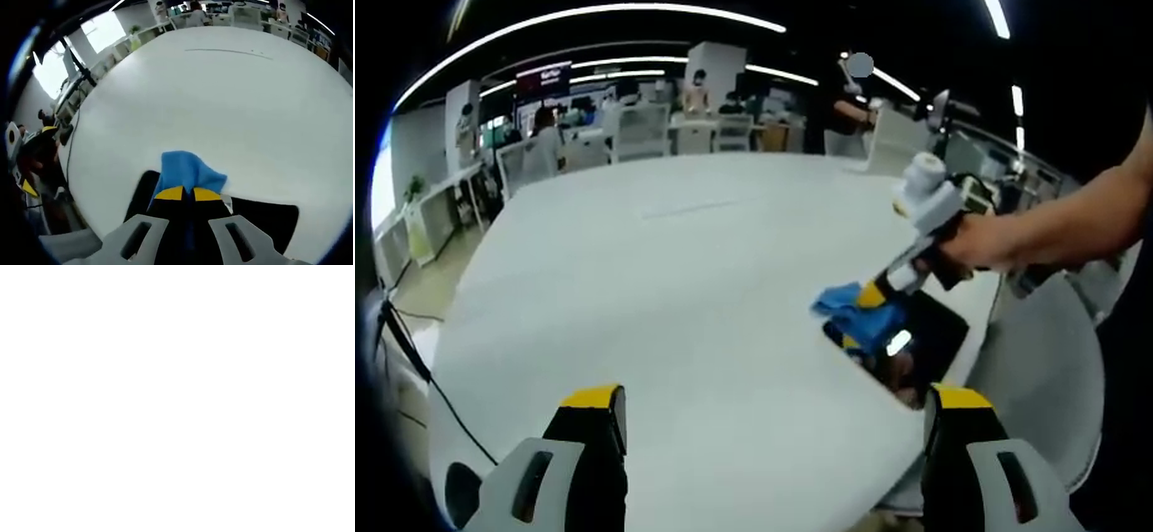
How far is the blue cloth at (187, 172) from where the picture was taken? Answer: 113 millimeters
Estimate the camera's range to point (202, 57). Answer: 288 millimeters
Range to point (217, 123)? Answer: 167 millimeters
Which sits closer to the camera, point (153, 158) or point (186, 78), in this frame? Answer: point (153, 158)
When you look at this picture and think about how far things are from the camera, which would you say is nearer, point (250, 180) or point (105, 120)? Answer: point (250, 180)
